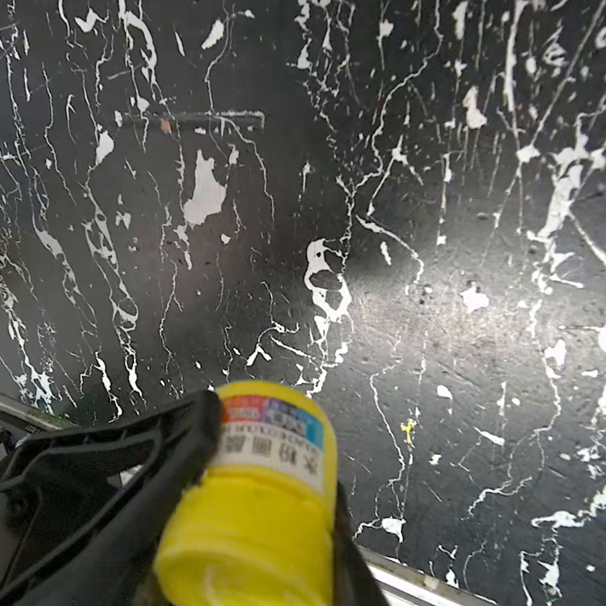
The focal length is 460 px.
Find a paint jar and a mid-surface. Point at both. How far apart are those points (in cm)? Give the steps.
Paint jar: at (245, 567), depth ≈ 7.5 cm
Mid-surface: at (480, 156), depth ≈ 18.6 cm
Gap across the image ≈ 13.1 cm
Depth gap = 18.6 - 7.5 = 11.1 cm
Straight-line distance = sqrt(gap across the image^2 + depth gap^2) = sqrt(13.1^2 + 11.1^2) = 17.2 cm
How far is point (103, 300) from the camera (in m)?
0.34
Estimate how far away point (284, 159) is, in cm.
22.7
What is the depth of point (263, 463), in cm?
8.3
